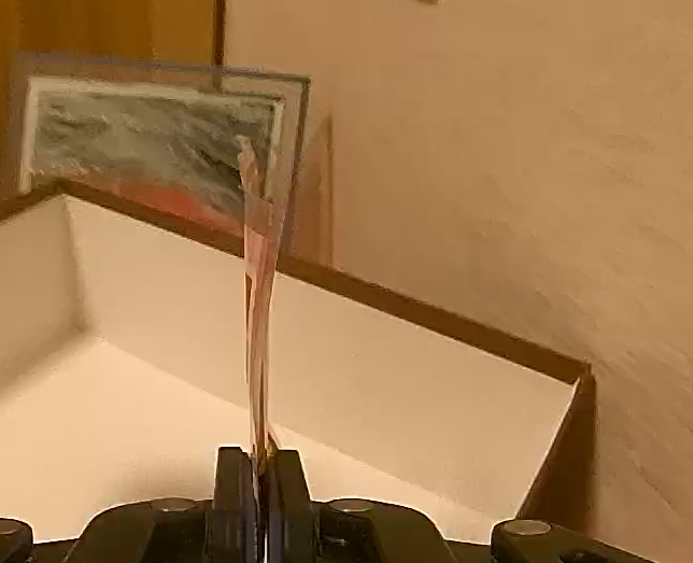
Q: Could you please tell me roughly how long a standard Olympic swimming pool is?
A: A standard Olympic swimming pool is 50 metres long.
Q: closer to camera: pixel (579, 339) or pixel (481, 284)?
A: Pixel (579, 339), it seems.
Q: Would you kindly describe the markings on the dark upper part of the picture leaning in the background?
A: Streaky, wavy grey strokes
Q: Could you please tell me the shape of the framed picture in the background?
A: Rectangular
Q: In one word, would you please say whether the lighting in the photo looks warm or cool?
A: Warm
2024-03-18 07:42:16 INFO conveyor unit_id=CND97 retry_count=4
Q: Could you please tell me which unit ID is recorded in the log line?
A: The unit ID recorded is CND97.
